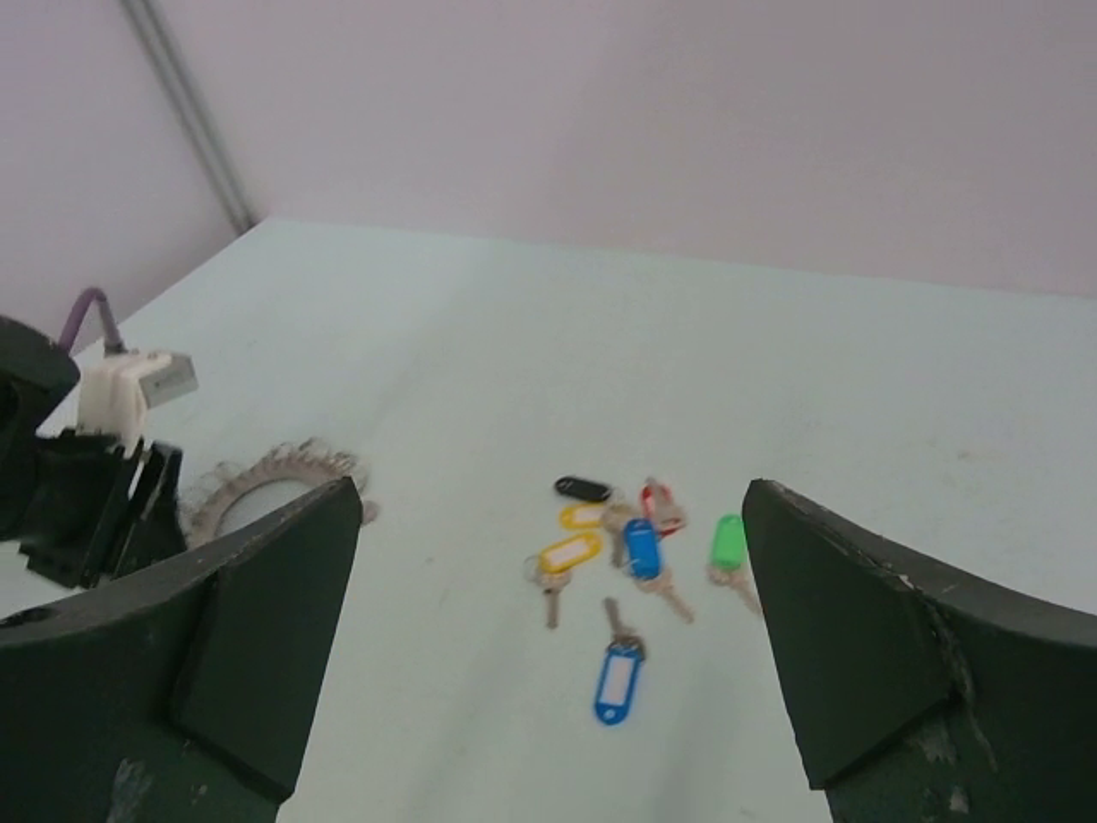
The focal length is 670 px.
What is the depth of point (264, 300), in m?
0.802
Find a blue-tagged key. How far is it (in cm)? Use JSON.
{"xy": [641, 539], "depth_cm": 47.7}
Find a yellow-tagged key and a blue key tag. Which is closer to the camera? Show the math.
Yellow-tagged key: at (569, 552), depth ≈ 48.3 cm
Blue key tag: at (623, 660), depth ≈ 42.0 cm
Comparison: 42.0 < 48.3
Closer: blue key tag
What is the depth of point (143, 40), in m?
0.832
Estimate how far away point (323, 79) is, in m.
0.787
